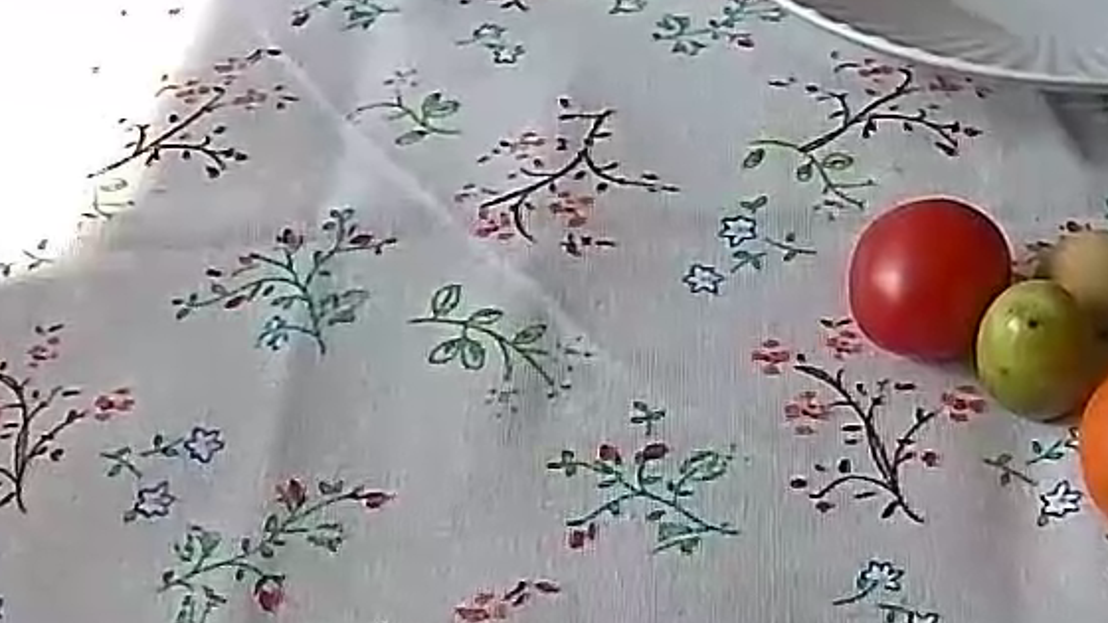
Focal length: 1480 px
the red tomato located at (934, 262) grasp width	3 cm
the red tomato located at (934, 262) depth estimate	32 cm
